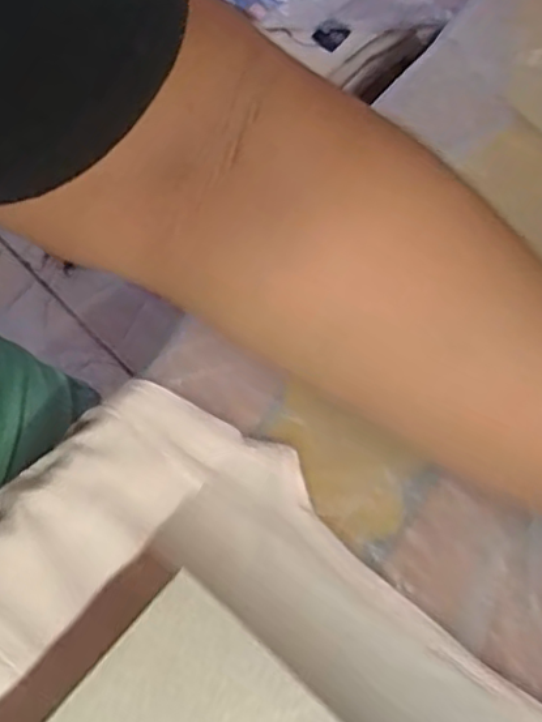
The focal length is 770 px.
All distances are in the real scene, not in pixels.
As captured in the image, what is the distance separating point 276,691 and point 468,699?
92mm

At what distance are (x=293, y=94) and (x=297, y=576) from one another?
0.543 ft

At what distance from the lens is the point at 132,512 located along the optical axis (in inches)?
11.02

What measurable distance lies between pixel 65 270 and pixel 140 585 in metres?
0.828

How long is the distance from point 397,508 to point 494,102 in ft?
0.737

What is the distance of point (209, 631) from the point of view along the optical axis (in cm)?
22.6

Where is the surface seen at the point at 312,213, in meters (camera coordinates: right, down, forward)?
(0.010, -0.042, 0.219)

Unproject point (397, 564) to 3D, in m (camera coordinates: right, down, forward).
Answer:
(0.043, 0.074, 0.310)

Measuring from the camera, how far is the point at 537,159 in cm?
41.0

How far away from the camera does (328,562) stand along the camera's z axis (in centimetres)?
29.3

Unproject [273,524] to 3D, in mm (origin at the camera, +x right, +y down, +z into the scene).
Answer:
(-2, 57, 291)

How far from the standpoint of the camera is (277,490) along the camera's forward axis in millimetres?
297

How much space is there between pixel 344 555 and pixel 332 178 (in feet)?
0.474

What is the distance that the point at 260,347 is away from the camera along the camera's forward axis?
25.9 cm

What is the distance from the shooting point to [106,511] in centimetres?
27.8

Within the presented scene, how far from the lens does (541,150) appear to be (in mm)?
412

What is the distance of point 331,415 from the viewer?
12.58 inches
